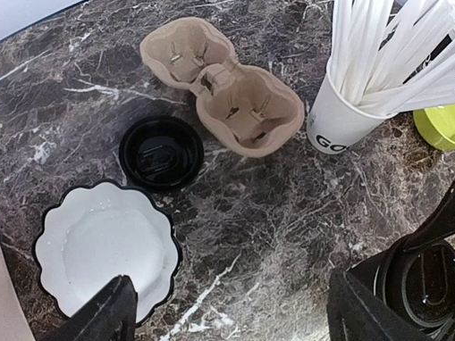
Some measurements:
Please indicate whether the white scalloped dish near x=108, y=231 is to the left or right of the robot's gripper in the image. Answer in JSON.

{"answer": "left"}

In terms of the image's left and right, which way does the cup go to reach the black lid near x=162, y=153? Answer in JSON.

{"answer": "left"}

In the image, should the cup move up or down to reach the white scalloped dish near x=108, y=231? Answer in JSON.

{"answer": "down"}

